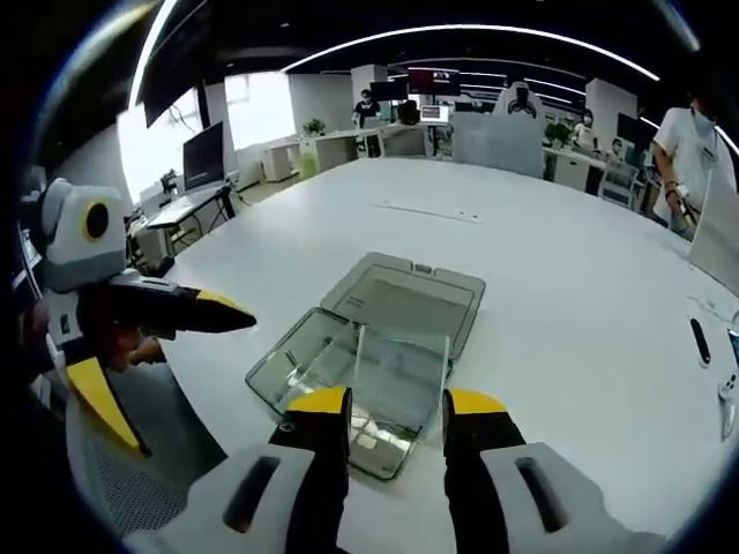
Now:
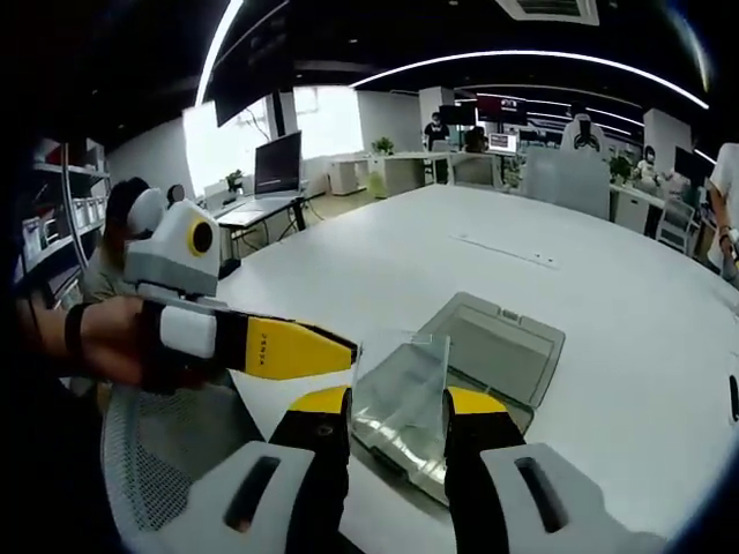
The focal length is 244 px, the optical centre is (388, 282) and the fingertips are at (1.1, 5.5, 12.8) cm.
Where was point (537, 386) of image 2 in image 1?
[457, 336]
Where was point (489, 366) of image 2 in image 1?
[404, 321]
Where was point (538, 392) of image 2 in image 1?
[458, 343]
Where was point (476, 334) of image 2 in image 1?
[390, 291]
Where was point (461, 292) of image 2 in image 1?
[372, 252]
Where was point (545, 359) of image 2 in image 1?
[465, 309]
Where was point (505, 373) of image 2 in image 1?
[421, 326]
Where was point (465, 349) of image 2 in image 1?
[378, 306]
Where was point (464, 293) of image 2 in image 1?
[375, 253]
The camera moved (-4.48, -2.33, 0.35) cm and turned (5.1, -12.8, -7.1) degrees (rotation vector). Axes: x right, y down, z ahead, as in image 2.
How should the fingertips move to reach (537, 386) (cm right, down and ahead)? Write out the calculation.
In image 1: (457, 336)
Lens distortion: too large to triangulate
Estimated depth ≈ 19.9 cm
Right of the camera ≈ 15.2 cm
Down from the camera ≈ 10.6 cm
From the fingertips = (right, down, depth) − fingertips = (15.2, 10.6, 19.9) − (1.1, 5.5, 12.8) = (14.1, 5.1, 7.1) cm
Between the fingers? no
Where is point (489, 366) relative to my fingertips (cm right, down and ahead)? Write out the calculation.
In image 1: (404, 321)
Lens distortion: too large to triangulate
Estimated depth ≈ 24.0 cm
Right of the camera ≈ 11.0 cm
Down from the camera ≈ 9.2 cm
From the fingertips = (right, down, depth) − fingertips = (11.0, 9.2, 24.0) − (1.1, 5.5, 12.8) = (9.9, 3.7, 11.2) cm
Between the fingers? no
